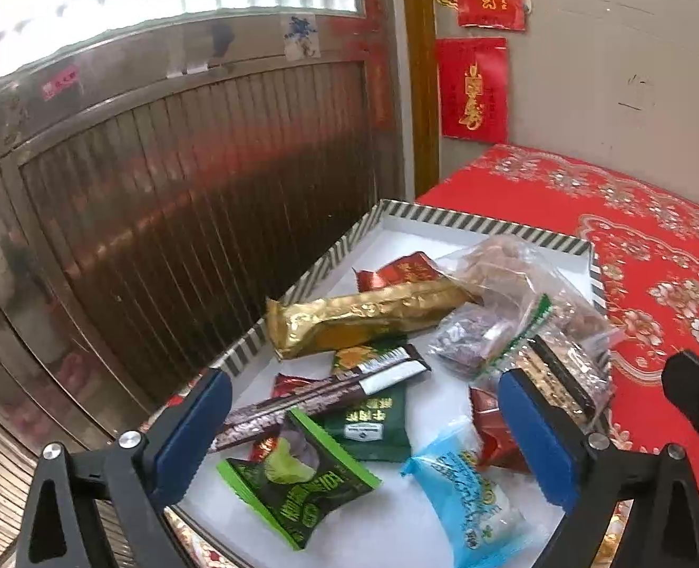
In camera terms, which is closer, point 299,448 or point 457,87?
point 299,448

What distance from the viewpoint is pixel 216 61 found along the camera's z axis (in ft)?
1.048

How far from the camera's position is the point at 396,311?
20.8cm

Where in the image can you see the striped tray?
[494, 230]

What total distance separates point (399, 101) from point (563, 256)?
553 millimetres

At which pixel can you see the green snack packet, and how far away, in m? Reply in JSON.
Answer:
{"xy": [298, 482], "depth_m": 0.129}

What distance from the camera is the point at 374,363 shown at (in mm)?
195

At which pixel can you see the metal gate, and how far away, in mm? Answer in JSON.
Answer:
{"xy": [182, 208], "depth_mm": 377}

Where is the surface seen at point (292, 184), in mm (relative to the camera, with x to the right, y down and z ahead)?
(-95, -163, 514)

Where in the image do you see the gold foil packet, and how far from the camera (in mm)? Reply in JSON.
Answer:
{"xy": [367, 318], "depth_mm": 204}

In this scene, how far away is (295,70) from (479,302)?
0.445 metres

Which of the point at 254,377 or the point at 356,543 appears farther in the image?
the point at 254,377

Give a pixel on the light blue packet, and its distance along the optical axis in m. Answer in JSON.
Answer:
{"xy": [473, 498], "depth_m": 0.120}

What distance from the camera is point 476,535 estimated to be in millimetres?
106

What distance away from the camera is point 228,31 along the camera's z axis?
308 millimetres

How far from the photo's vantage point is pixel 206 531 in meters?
0.129

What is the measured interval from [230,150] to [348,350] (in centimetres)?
33.9

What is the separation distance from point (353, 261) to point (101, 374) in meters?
0.362

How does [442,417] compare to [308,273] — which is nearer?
[442,417]

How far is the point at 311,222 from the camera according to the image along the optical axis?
1.901ft

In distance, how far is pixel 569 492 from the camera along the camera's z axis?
0.051m

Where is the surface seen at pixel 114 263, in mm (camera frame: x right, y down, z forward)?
(-288, -24, 320)
